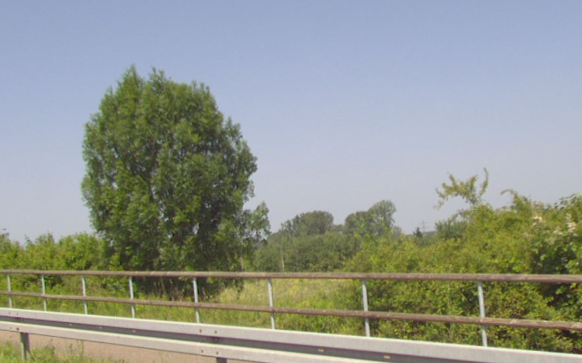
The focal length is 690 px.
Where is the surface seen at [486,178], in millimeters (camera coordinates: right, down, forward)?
(3414, -31, 12234)

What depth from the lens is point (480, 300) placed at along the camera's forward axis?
10226 mm

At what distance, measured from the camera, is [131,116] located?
1706 cm

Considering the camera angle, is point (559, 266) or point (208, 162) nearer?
point (559, 266)

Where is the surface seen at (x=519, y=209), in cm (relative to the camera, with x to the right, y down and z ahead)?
(383, 48, 1170)

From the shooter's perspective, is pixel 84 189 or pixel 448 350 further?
pixel 84 189

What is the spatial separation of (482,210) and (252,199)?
8.78 metres

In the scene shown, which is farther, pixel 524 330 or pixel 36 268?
pixel 36 268

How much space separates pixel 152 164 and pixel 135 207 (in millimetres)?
1209

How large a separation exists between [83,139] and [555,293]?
41.0 feet

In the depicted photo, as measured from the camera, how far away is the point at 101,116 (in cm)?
1772

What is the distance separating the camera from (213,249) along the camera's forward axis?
62.1 feet

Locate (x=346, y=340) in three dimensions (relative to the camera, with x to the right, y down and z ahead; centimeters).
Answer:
(92, 257, 1138)

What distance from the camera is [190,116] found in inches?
711

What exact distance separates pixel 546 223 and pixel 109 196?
10.7 m

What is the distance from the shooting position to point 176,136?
1710cm

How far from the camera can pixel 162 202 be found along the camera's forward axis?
1935cm

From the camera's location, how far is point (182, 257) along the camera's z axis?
1714 cm

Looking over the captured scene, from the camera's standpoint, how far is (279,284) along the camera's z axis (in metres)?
11.4

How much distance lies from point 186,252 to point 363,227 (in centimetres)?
663

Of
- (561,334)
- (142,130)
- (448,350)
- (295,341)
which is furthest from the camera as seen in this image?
(142,130)

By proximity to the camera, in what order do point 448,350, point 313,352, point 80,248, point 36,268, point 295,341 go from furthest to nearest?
point 80,248 → point 36,268 → point 295,341 → point 313,352 → point 448,350

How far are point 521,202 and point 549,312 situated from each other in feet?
8.26
